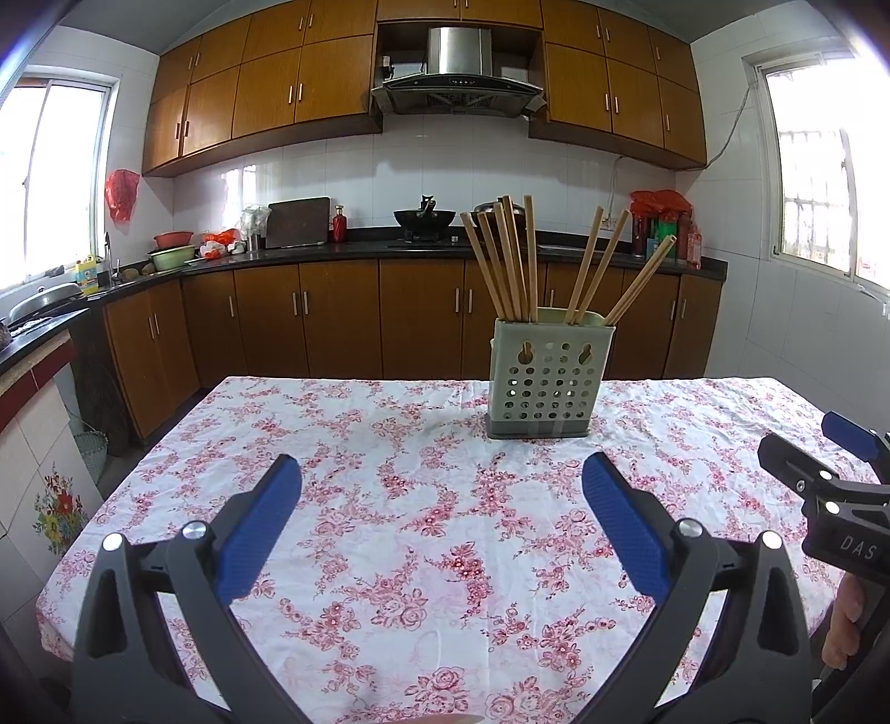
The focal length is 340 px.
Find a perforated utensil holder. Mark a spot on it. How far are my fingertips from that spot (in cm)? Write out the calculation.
Where the fingertips would meet: pixel (442, 453), depth: about 13.1 cm
Perforated utensil holder: pixel (548, 368), depth: about 35.2 cm
Ahead = object depth - fingertip depth = 35.2 - 13.1 = 22.1 cm
Right of the fingertips: about 11.2 cm
Down from the fingertips: about -3.0 cm
Total distance = sqrt(ahead^2 + right^2 + down^2) = sqrt(22.1^2 + 11.2^2 + (-3.0)^2) = 25.0 cm
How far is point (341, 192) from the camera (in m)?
1.78
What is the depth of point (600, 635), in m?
0.16
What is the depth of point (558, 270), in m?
1.44
